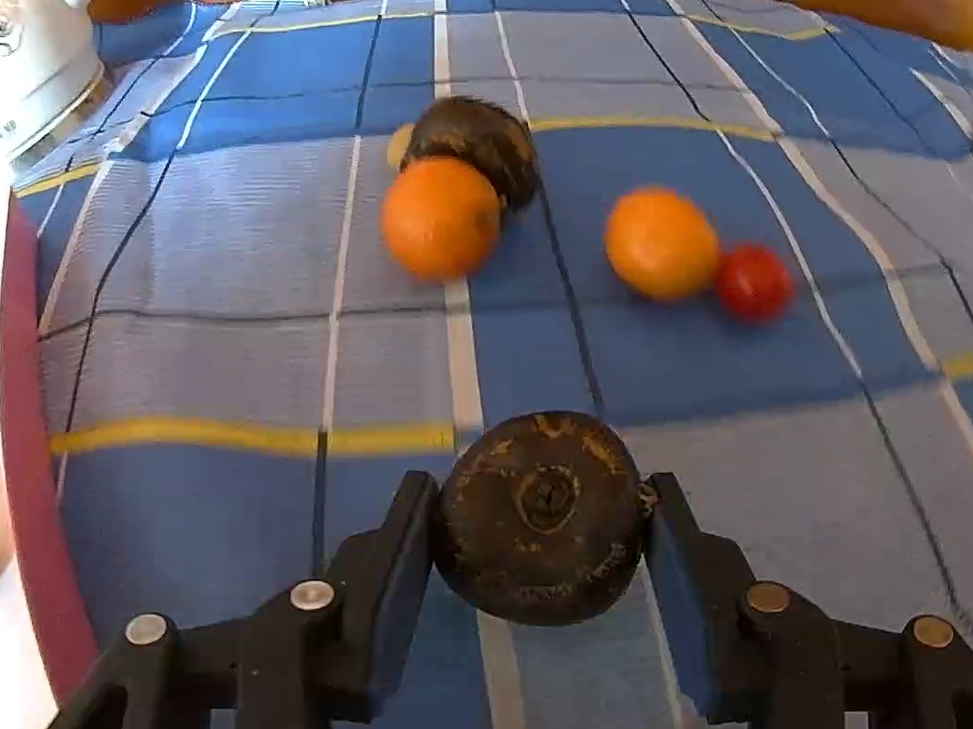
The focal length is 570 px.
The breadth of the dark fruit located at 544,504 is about 4.0 cm.
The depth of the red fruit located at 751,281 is 17.5 cm.
